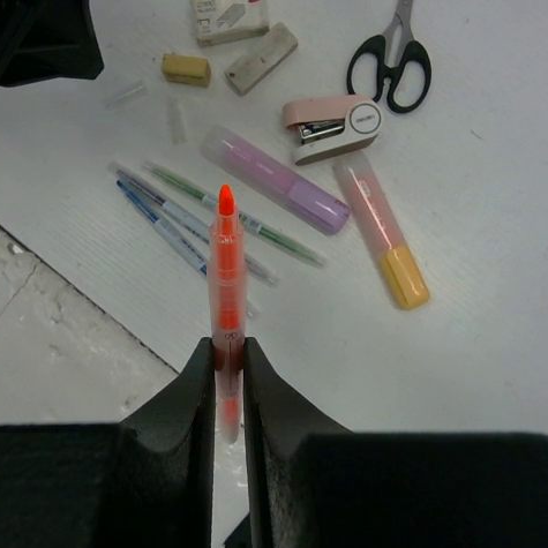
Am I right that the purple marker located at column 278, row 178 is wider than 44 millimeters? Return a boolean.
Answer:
False
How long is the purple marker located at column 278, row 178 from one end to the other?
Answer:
11.9 centimeters.
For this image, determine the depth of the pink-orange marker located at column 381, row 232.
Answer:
31.8 centimeters.
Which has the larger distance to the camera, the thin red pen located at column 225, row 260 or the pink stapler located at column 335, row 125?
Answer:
The pink stapler.
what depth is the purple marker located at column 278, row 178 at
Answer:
32.3 centimeters.
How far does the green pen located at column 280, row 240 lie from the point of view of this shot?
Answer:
33.4 centimeters.
